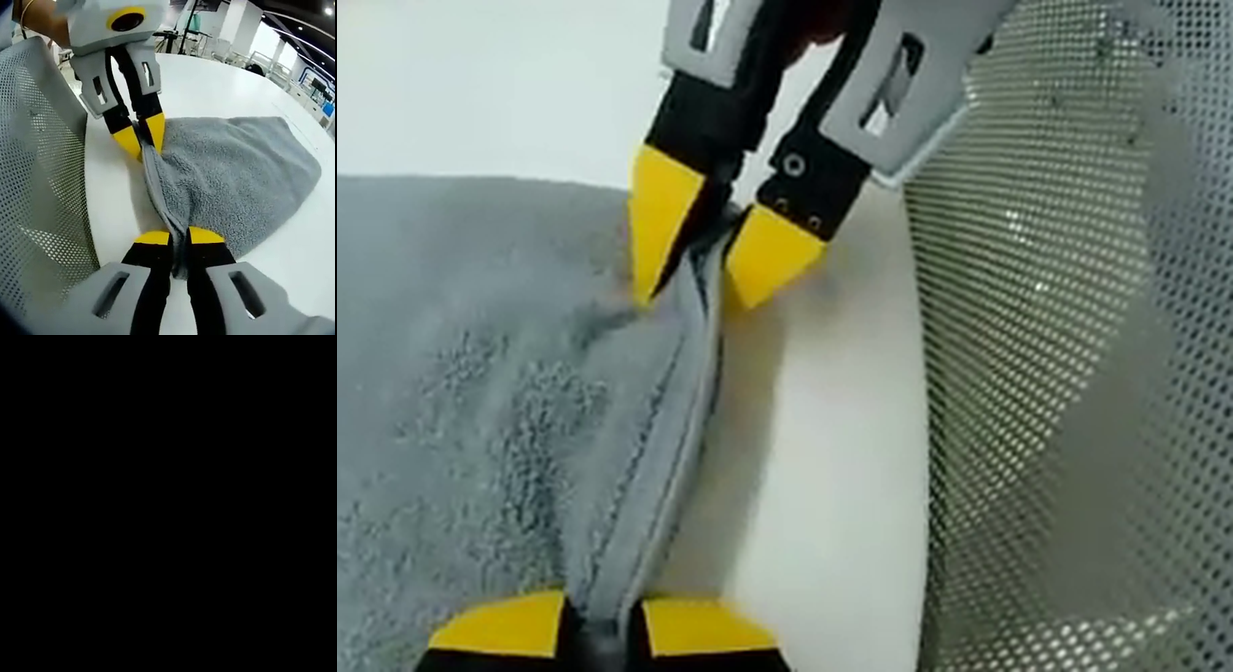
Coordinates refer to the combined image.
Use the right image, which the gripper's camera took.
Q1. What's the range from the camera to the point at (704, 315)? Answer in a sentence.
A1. Seen from the camera, the point at (704, 315) lies at a depth of 6.1 in.

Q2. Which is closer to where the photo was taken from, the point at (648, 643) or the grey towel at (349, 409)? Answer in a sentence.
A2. Comparing the point at (648, 643) and the grey towel at (349, 409), the smaller distance from the camera belongs to the point at (648, 643).

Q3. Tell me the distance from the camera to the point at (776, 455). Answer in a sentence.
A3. The point at (776, 455) appears at a camera distance of 6.0 in.

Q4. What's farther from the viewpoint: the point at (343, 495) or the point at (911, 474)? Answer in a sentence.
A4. Between the point at (343, 495) and the point at (911, 474), the object deeper in the scene is the point at (911, 474).

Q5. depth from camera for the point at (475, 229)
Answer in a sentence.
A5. The point at (475, 229) appears at a camera distance of 6.6 in.

